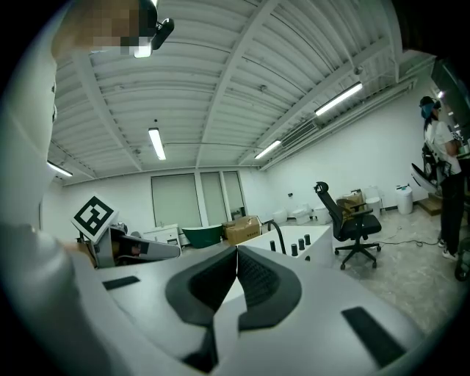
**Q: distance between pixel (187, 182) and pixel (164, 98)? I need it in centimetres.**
Looks like 287.7 centimetres.

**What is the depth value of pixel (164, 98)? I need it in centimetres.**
Roughly 135.5 centimetres from the viewpoint.

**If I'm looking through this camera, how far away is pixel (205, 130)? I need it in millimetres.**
2177 millimetres from the camera.

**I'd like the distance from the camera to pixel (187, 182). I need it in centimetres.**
That's 387.1 centimetres.

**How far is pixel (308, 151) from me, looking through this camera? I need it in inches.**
130.9 inches or so.

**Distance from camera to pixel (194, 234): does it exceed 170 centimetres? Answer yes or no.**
Yes

